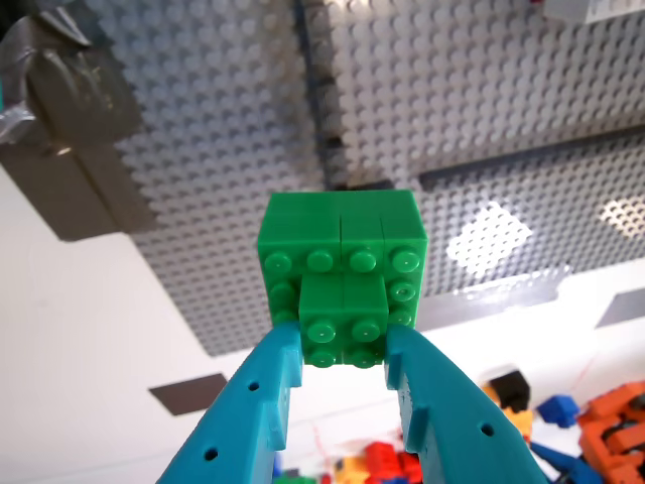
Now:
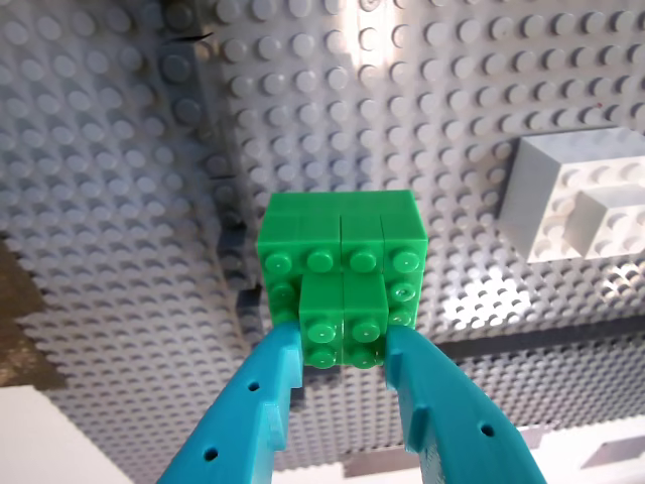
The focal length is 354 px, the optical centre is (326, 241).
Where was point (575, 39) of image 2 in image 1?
out of view
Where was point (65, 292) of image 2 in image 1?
[160, 111]
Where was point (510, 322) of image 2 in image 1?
[535, 132]
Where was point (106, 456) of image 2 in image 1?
[183, 315]
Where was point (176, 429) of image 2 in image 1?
[247, 276]
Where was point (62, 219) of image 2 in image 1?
[164, 22]
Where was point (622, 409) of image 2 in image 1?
[632, 248]
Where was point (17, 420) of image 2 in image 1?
[105, 277]
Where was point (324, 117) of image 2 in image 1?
out of view
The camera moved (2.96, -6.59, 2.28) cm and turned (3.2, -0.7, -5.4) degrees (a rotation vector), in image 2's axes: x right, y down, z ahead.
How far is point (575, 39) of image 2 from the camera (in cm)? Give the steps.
Match in image 1: out of view, so can't triangulate
Depth ≈ 8.5 cm
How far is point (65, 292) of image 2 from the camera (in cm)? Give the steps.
Match in image 1: (160, 111)
Lens distortion: small
Corrected for the turn = (160, 111) rotated by (-3.2, 0.7, 5.4) degrees = (180, 119)
Disparity in y = 119 − 292 = -173 px
Pixels from centre = 119 − 241 = -122 px
Depth = (focal length × move down − pixels from centre × move ahead) ÷ disparity = (354 × (-6.59) − (-122) × 2.28) ÷ (-173) = (-2332.86 − (-278.16)) ÷ (-173) = -2054.7 ÷ (-173) = 11.9 cm
